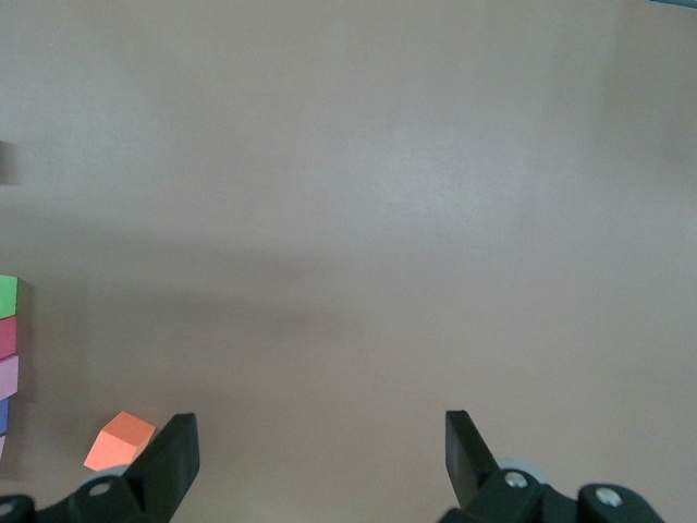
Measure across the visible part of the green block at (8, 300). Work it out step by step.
Real size ~ 6.1 cm
Edges: (8, 276), (8, 316)
Size in pixels = 316 - 276 = 40 px
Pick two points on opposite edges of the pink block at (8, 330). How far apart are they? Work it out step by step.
Real size ~ 5.9 cm
Edges: (8, 317), (8, 355)
Size in pixels = 355 - 317 = 38 px
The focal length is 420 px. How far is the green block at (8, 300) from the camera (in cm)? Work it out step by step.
Distance = focal length * real size / size in pixels = 420 * 6.1 / 40 = 64.0 cm
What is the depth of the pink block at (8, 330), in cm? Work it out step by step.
Distance = focal length * real size / size in pixels = 420 * 5.9 / 38 = 65.2 cm
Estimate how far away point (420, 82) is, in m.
0.603
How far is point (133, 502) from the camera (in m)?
0.097
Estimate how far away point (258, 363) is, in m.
0.658
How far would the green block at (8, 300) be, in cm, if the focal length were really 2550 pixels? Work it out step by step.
Distance = focal length * real size / size in pixels = 2550 * 6.1 / 40 = 388.9 cm
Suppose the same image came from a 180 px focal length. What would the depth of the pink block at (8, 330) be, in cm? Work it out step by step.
Distance = focal length * real size / size in pixels = 180 * 5.9 / 38 = 27.9 cm
